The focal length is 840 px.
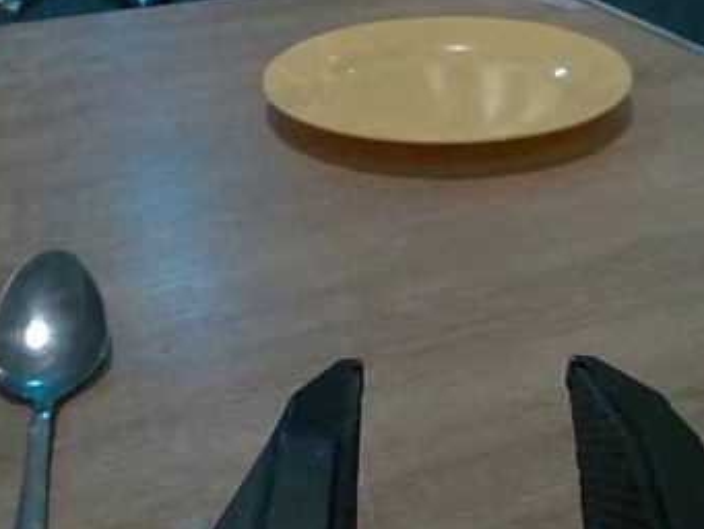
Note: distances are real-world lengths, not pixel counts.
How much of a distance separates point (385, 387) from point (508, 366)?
0.040 metres

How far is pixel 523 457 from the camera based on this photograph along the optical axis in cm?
22.9

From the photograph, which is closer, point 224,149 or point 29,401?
point 29,401

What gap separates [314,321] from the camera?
0.291 meters

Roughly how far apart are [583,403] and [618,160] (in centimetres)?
31.3

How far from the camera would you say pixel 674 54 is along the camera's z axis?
0.520 m

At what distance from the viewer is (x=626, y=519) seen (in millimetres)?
81

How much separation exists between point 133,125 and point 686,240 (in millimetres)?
292

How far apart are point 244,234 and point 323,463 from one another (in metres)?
0.274

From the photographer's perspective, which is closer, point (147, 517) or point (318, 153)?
point (147, 517)

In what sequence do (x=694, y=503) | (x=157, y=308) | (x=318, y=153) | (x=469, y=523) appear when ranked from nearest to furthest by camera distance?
(x=694, y=503), (x=469, y=523), (x=157, y=308), (x=318, y=153)

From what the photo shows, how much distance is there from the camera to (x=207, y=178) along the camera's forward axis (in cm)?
39.7

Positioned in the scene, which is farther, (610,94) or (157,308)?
(610,94)

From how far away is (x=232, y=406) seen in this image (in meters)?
0.255

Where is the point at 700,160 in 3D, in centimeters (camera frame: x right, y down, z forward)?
(16.2, -4.9, 38.6)

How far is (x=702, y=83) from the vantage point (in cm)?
47.5

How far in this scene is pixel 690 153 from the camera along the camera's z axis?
1.292ft

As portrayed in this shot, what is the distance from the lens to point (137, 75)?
20.93 inches

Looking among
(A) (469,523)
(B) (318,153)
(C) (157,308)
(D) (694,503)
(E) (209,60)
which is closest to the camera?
(D) (694,503)

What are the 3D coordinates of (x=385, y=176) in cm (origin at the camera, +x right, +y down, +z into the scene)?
(1.5, -4.1, 38.9)

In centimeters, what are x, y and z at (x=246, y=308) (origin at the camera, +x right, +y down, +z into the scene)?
(-3.8, 1.6, 29.9)

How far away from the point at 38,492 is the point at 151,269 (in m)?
0.115
